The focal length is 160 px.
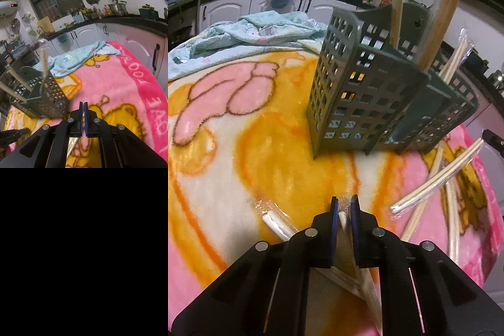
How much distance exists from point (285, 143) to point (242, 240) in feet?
0.315

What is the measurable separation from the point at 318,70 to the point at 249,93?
0.323 ft

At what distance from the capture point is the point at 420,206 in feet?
0.530

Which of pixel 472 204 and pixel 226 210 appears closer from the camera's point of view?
pixel 226 210

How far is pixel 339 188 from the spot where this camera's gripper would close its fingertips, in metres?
0.018

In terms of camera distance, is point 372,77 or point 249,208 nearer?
point 372,77

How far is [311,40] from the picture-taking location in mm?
254

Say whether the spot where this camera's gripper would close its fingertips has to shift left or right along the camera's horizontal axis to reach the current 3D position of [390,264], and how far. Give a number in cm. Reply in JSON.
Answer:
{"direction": "right", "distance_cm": 1.7}

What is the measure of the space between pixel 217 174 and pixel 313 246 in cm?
10.7

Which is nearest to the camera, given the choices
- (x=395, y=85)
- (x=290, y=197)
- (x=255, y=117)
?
(x=395, y=85)

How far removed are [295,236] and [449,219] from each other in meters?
0.198

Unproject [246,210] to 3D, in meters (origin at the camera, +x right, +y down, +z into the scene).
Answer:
(-0.071, 0.033, 0.109)

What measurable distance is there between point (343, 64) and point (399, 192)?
0.137 m

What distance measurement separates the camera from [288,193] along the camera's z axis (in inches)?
4.98

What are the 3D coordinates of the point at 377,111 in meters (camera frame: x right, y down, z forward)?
(0.032, -0.045, 0.117)

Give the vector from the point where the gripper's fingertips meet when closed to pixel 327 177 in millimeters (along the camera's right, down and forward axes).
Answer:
(-12, -23, 14)

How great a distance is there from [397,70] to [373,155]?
105 millimetres

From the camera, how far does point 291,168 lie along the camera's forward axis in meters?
0.138

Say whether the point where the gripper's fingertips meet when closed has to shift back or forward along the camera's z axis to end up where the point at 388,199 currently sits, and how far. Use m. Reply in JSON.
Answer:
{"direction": "forward", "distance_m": 0.023}

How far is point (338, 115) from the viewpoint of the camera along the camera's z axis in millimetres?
114

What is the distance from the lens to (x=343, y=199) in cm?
13.4

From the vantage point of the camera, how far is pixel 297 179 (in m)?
0.135

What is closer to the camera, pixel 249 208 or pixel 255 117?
pixel 249 208

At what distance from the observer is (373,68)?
79 mm

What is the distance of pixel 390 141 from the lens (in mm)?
168

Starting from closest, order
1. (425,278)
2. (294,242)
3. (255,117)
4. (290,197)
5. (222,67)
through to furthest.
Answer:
(425,278) → (294,242) → (290,197) → (255,117) → (222,67)

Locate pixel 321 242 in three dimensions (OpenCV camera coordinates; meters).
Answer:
(-0.007, 0.037, 0.072)
